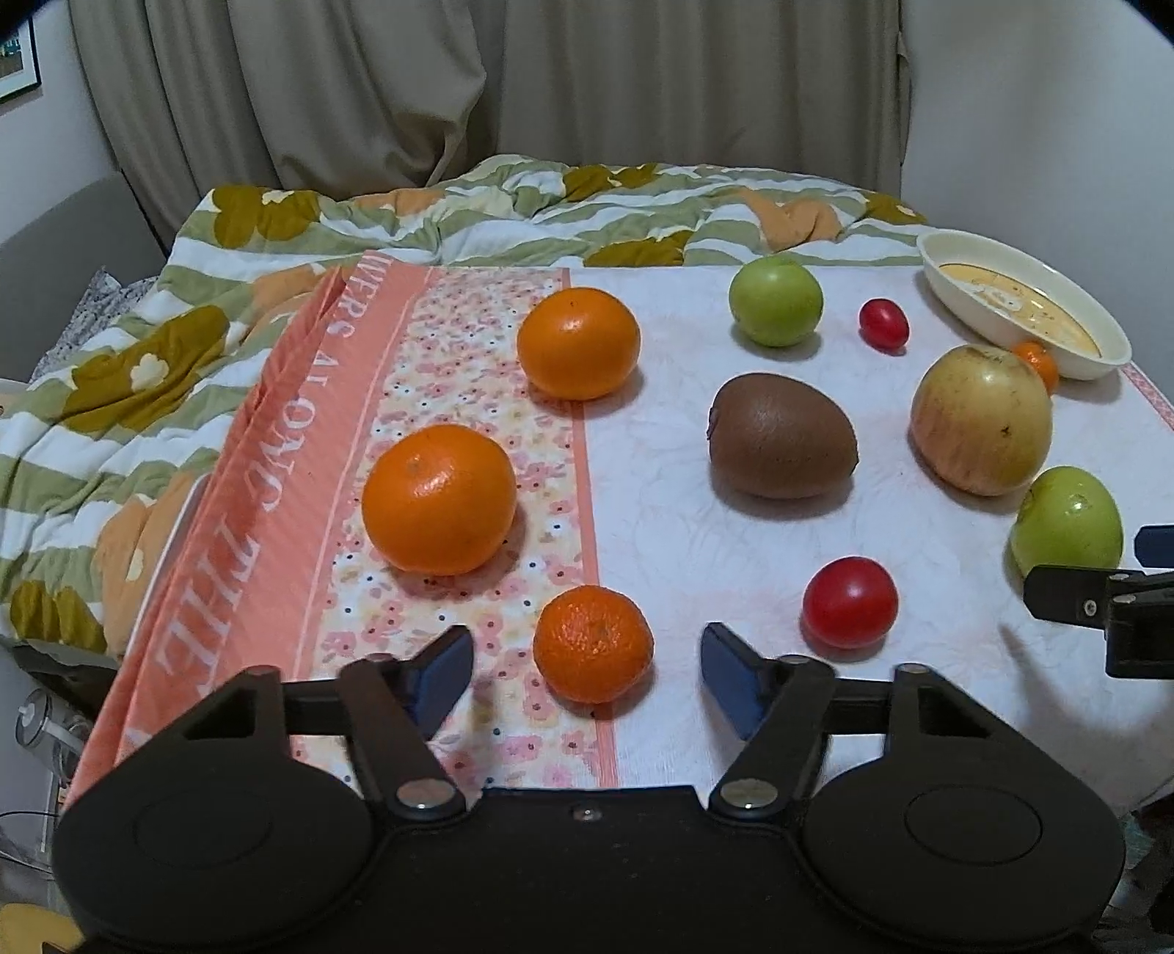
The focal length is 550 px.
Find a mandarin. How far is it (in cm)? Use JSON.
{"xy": [442, 494], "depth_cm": 18.1}
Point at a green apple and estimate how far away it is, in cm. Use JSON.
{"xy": [776, 299], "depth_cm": 26.0}
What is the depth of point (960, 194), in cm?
90.6
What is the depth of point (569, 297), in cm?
24.5
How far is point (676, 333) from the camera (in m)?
0.30
